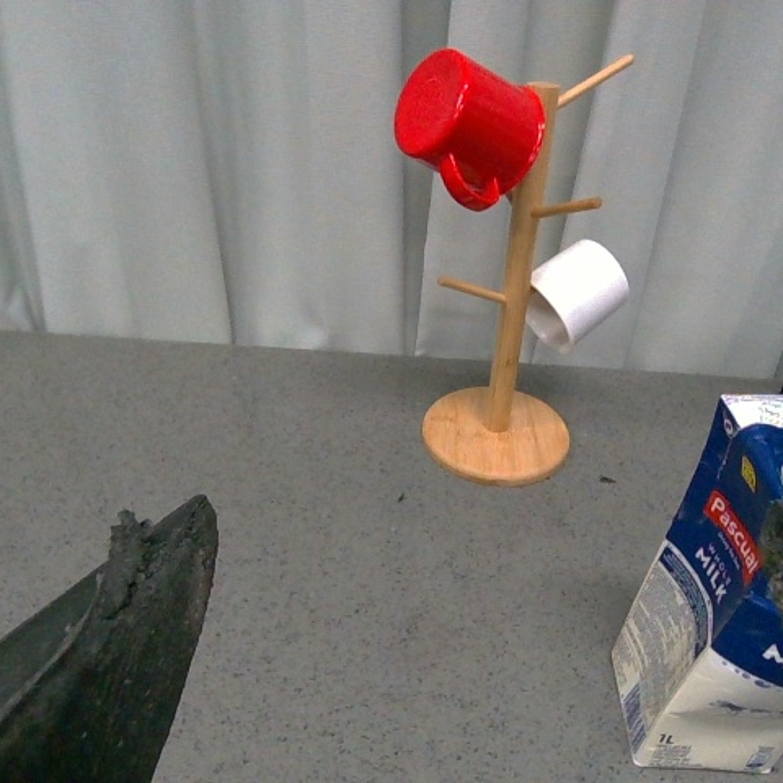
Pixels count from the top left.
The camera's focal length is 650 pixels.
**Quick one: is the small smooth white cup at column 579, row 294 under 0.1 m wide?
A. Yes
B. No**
A. Yes

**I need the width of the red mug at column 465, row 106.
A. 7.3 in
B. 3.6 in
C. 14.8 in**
B. 3.6 in

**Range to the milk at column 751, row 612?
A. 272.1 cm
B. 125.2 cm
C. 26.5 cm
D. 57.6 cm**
C. 26.5 cm

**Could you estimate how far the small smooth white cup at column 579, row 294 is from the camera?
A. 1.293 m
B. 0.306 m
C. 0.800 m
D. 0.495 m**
D. 0.495 m

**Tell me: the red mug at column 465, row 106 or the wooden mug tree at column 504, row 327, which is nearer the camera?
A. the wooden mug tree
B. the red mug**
B. the red mug

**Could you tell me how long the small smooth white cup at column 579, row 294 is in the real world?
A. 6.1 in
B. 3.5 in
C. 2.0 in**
B. 3.5 in

